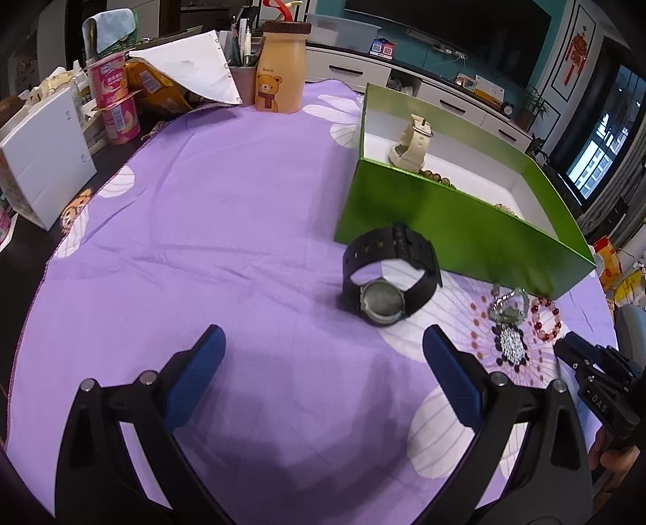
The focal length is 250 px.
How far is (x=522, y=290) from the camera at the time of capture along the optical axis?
16.2cm

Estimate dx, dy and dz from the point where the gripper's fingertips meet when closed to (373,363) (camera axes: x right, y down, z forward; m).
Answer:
(0.030, 0.029, 0.005)

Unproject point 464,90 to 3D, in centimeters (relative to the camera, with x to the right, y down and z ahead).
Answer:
(108.2, -126.9, 135.3)

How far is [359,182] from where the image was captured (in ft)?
0.448

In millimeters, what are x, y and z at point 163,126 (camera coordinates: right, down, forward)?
(-204, -166, 237)

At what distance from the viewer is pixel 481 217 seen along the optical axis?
135mm

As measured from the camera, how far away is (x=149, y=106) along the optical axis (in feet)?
0.775

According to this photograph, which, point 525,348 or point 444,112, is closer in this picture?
point 525,348

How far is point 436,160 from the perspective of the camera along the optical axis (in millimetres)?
296

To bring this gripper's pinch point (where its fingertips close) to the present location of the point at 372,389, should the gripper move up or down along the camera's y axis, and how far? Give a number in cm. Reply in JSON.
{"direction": "down", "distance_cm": 4.1}

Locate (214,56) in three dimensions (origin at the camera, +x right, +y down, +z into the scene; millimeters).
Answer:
(-159, -294, 249)

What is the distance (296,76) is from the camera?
26.7 cm

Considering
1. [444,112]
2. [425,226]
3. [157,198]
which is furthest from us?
[444,112]

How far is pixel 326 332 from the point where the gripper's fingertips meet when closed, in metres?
0.016

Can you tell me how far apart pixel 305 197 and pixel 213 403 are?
0.552ft

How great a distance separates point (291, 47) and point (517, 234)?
32.2 centimetres

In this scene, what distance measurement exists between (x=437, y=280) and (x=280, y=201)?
0.136m

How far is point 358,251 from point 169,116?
35.1 centimetres

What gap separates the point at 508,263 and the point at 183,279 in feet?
0.803

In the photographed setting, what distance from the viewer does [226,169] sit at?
21.1 cm

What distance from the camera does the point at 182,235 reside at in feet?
0.530

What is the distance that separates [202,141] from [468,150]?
34.2 cm

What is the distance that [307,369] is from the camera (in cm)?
12.7

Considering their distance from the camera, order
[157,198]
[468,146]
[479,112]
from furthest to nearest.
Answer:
[479,112] → [468,146] → [157,198]

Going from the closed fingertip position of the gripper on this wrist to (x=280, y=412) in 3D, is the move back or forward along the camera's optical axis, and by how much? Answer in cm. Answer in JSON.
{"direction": "back", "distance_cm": 2.0}

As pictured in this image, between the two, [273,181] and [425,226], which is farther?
[273,181]

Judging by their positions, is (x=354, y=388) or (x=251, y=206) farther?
(x=251, y=206)
